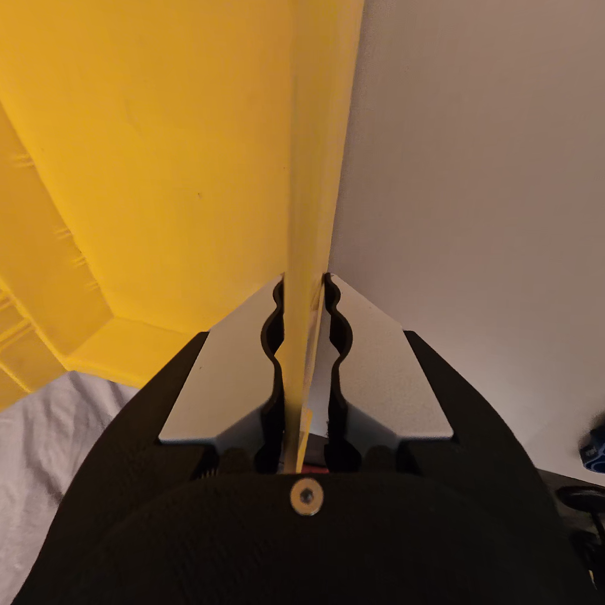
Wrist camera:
Give the depth of the drawer at pixel 157,146 relative to the camera. In centimeters, please. Answer in a sentence. The drawer at pixel 157,146 lies at roughly 15.7 cm from the camera.
How far off is the white cloth at pixel 29,455 from whoever took this picture (centimeters)? Answer in a sentence. The camera sees the white cloth at pixel 29,455 at a depth of 45.6 cm.
Based on this photo, what's the distance between the white cloth at pixel 29,455 and the drawer at pixel 157,146 (centimeters)? Answer in a sentence. The straight-line distance between the white cloth at pixel 29,455 and the drawer at pixel 157,146 is 55.6 cm.
Distance between the spot at pixel 27,377 and the spot at pixel 471,308 please
In centimeters, please. Answer in a sentence. The real-world distance between the spot at pixel 27,377 and the spot at pixel 471,308 is approximately 31.9 cm.
distance camera the spot at pixel 345,450
In centimeters, please. Answer in a sentence. The spot at pixel 345,450 appears at a camera distance of 26.4 cm.
camera to the spot at pixel 471,308 distance pls
In centimeters, please. Answer in a sentence. The z-distance from the camera to the spot at pixel 471,308 is 18.7 cm.
Out of the spot at pixel 454,294 and the spot at pixel 359,144, which is closer in? Answer in a sentence. For the spot at pixel 454,294 versus the spot at pixel 359,144, closer to the camera is the spot at pixel 359,144.
